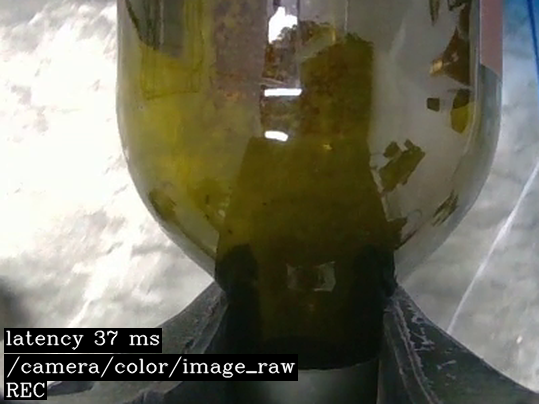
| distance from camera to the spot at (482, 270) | 19 centimeters |
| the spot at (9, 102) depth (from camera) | 17 centimeters |
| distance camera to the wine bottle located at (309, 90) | 9 centimeters |
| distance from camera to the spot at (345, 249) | 10 centimeters |
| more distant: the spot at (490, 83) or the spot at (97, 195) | the spot at (97, 195) |
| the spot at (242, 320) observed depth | 11 centimeters |
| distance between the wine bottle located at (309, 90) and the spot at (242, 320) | 5 centimeters |
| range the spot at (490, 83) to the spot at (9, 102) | 13 centimeters |
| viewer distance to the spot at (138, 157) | 10 centimeters |
